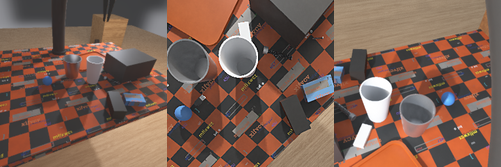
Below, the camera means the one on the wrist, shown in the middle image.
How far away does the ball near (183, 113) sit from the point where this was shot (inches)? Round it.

15 in.

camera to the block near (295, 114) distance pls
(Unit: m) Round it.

0.34 m.

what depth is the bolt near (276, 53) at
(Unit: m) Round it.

0.39 m.

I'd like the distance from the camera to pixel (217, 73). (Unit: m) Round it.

0.41 m.

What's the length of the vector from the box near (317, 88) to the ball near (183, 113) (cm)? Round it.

35 cm.

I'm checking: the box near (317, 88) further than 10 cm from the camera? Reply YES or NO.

YES.

